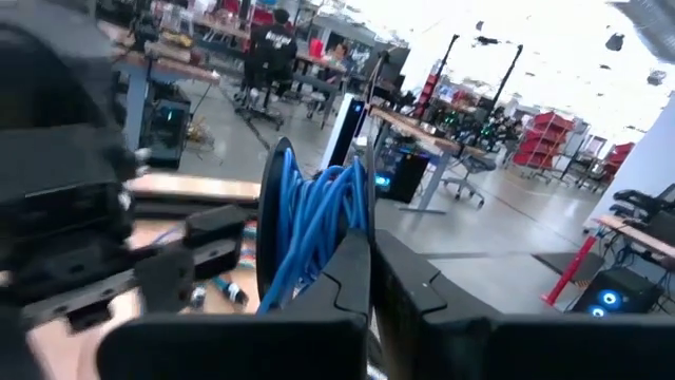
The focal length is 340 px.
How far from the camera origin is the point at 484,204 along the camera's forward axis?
4.238m

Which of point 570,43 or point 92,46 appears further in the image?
point 570,43

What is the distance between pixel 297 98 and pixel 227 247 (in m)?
5.156

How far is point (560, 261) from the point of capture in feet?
10.789

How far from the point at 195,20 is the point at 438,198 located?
10.994 feet

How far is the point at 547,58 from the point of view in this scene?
474.8 centimetres

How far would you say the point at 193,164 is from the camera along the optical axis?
2621 mm

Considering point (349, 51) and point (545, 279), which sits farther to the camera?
point (349, 51)

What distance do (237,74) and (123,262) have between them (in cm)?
408.4

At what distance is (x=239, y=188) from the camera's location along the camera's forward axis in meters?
0.773

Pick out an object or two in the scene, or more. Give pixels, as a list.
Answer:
- thin bluish cord [312, 216]

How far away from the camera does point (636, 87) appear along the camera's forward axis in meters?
4.528

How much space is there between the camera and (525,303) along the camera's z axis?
235.4 centimetres

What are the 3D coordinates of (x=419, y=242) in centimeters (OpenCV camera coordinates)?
(66.1, 44.2, 271.3)

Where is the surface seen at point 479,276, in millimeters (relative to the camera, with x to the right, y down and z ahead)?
(1058, 660, 2504)

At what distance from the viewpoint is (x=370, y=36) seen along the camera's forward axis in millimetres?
4859

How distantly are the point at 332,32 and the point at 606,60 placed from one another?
3.773 meters

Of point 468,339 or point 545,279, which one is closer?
point 468,339
